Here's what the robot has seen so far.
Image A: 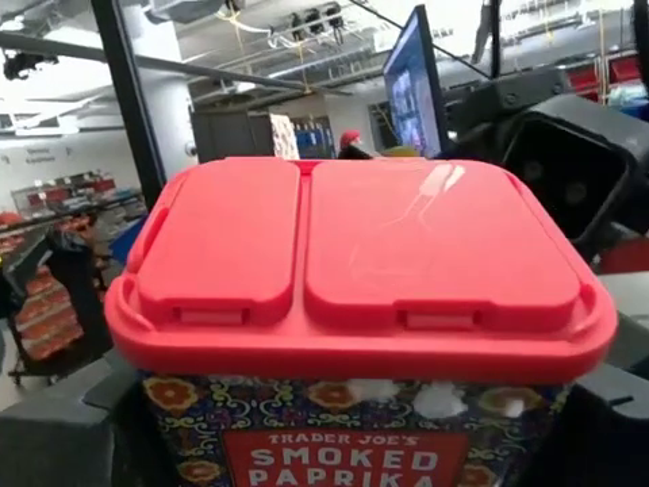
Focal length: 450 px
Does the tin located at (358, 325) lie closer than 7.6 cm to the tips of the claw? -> Yes.
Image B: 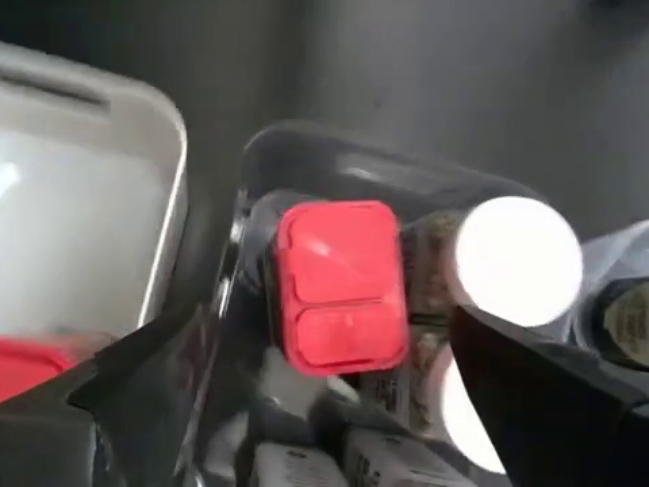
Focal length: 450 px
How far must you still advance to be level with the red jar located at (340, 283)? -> 5.4 cm.
